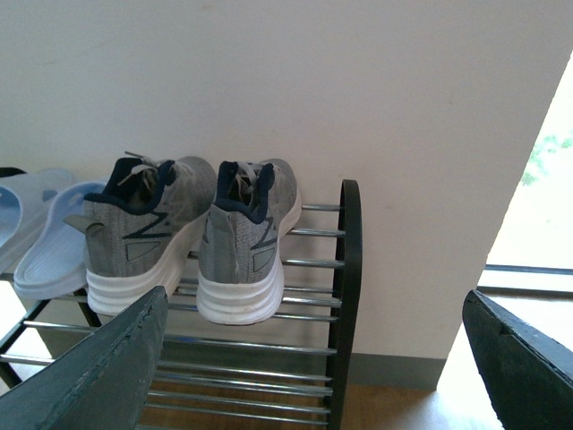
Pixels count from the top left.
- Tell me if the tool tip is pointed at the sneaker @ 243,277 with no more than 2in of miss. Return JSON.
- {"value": false}
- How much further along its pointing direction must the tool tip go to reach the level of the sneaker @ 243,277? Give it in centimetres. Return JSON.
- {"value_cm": 17.6}
